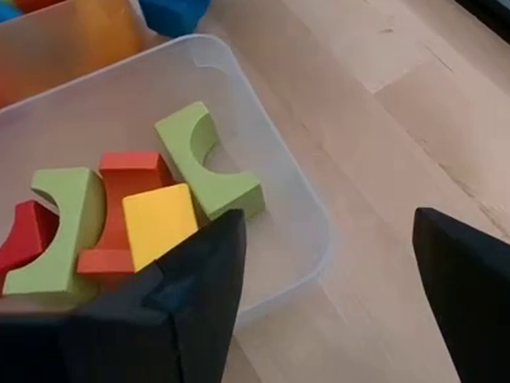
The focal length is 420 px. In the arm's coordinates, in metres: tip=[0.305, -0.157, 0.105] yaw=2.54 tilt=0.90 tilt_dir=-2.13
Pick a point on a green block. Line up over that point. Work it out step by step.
Green block: at (47, 280)
Going straight down, the gripper lands at: (327, 322)
Offset right in the picture ≈ -0.125 m
Offset up in the picture ≈ 0.012 m
Picture right, in the arm's axes = (cos(yaw), sin(yaw)) = (cos(2.54), sin(2.54)) = (-0.824, 0.566)
Picture up, in the arm's axes = (-sin(yaw), cos(yaw)) = (-0.566, -0.824)
Move = offset right × picture right + offset up × picture up = -0.125 × (-0.824, 0.566) + 0.012 × (-0.566, -0.824) = (0.096, -0.081) m
New position = tip + move = (0.305, -0.157) + (0.096, -0.081) = (0.401, -0.238) m
Distance to move = √(0.096² + (-0.081)²) = 0.126 m
Lined up before moving (within 0.02 m)? 0.126 ≥ 0.02, so no
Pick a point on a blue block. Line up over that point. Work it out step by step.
Blue block: at (175, 8)
Going straight down, the gripper lands at: (327, 322)
Offset right in the picture ≈ -0.088 m
Offset up in the picture ≈ 0.181 m
Picture right, in the arm's axes = (cos(yaw), sin(yaw)) = (cos(2.54), sin(2.54)) = (-0.824, 0.566)
Picture up, in the arm's axes = (-sin(yaw), cos(yaw)) = (-0.566, -0.824)
Move = offset right × picture right + offset up × picture up = -0.088 × (-0.824, 0.566) + 0.181 × (-0.566, -0.824) = (-0.030, -0.199) m
New position = tip + move = (0.305, -0.157) + (-0.030, -0.199) = (0.275, -0.356) m
Distance to move = √((-0.030)² + (-0.199)²) = 0.201 m
Lined up before moving (within 0.02 m)? 0.201 ≥ 0.02, so no
